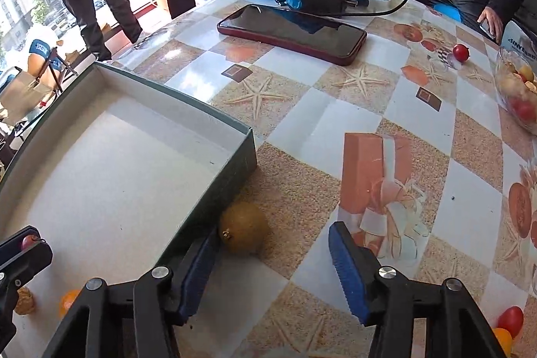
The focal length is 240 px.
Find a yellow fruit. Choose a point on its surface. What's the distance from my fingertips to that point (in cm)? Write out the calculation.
Where the fingertips would meet: pixel (275, 230), depth: about 12.9 cm
Yellow fruit: pixel (244, 227), depth: about 11.0 cm
Forward = object depth - fingertip depth = 11.0 - 12.9 = -1.9 cm
Right of the fingertips: about -1.5 cm
Down from the fingertips: about -0.6 cm
Straight-line distance = sqrt(forward^2 + right^2 + down^2) = sqrt((-1.9)^2 + (-1.5)^2 + (-0.6)^2) = 2.5 cm
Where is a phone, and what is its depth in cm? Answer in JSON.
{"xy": [333, 42], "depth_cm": 20.6}
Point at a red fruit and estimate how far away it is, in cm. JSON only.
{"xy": [461, 52], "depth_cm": 19.7}
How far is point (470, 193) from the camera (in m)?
0.127
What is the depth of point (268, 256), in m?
0.120
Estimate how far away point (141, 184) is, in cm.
14.5
